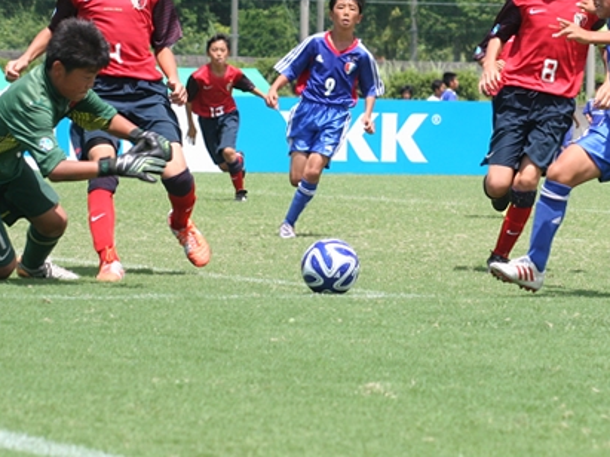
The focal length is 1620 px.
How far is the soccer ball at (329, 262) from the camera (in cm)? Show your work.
Edge pixels: (300, 266), (359, 266)
Actual size: about 30.9 cm
Size in the image = 359 - 300 = 59 px
Depth = focal length * actual size / size in the image = 1620 * 30.9 / 59 = 848.4 cm
